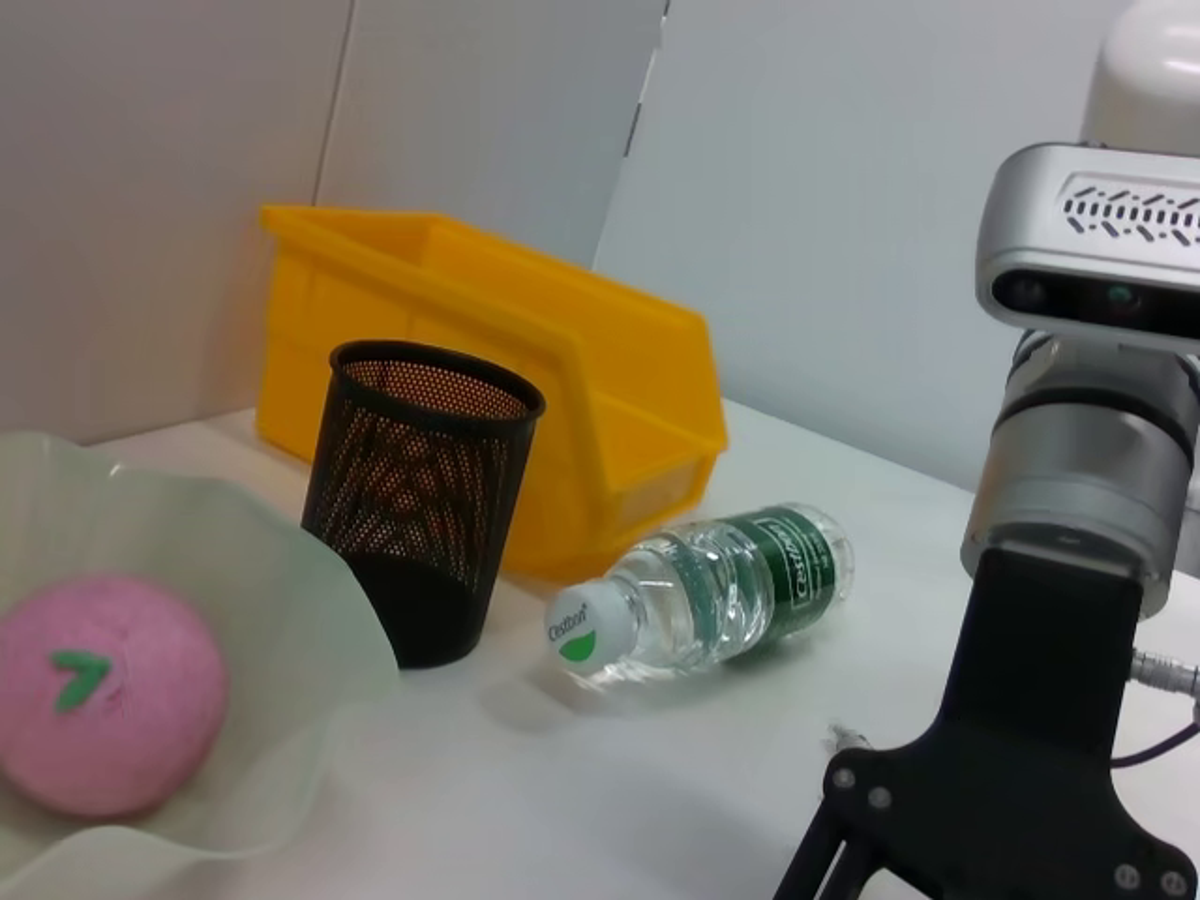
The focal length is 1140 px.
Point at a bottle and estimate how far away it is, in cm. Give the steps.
Location: (705, 589)
Endpoints: (673, 526), (724, 661)
Size in the image = sqrt((724 - 673)^2 + (661 - 526)^2) = 144 px
Actual size ≈ 6.0 cm
Depth = focal length * actual size / size in the image = 1140 * 6.0 / 144 = 47.5 cm
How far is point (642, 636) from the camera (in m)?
0.443
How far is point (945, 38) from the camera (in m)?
0.858
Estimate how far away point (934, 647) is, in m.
0.589
